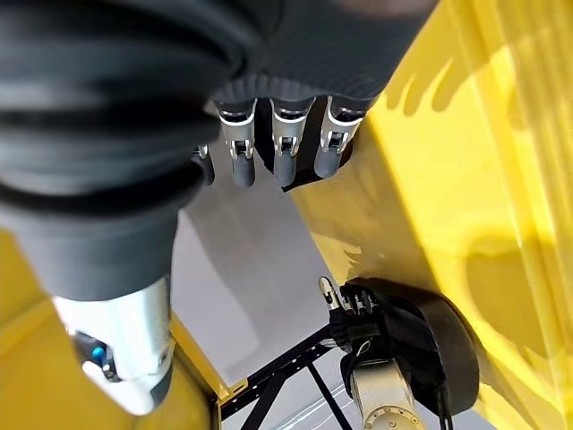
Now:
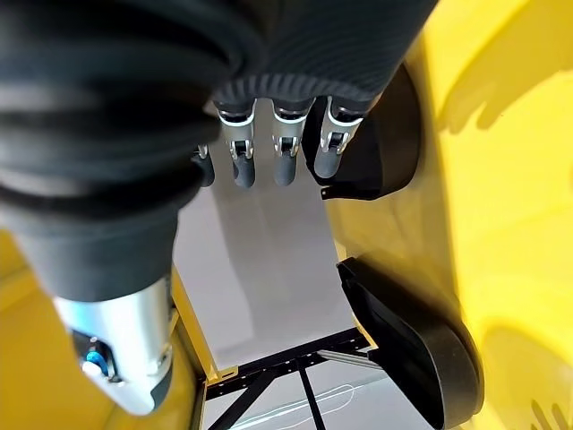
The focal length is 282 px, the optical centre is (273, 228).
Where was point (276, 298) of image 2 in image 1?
[270, 302]
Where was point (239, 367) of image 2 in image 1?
[248, 378]
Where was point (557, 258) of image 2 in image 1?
[488, 196]
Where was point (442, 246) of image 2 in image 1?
[398, 212]
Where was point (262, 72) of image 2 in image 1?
on the gripper
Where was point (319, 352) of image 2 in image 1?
[321, 342]
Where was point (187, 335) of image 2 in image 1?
[190, 361]
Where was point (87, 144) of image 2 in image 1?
on the gripper
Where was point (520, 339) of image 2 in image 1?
[483, 279]
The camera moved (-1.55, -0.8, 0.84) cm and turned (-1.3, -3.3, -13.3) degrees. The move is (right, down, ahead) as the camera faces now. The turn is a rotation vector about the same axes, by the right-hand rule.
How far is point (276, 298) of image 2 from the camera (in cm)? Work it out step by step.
Same point in image 1: (270, 302)
Lens distortion: small
With the camera's turn undone = (270, 302) rotated by (1.3, 3.3, 13.3) degrees = (270, 294)
Disparity in x = 270 - 276 = -6 px, too small to triangulate
Depth ≈ 81.8 cm
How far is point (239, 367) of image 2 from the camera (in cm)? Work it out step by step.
Same point in image 1: (248, 378)
Lens distortion: small
With the camera's turn undone = (248, 378) rotated by (1.3, 3.3, 13.3) degrees = (232, 361)
Disparity in x = 232 - 239 = -7 px, too small to triangulate
Depth ≈ 60.5 cm
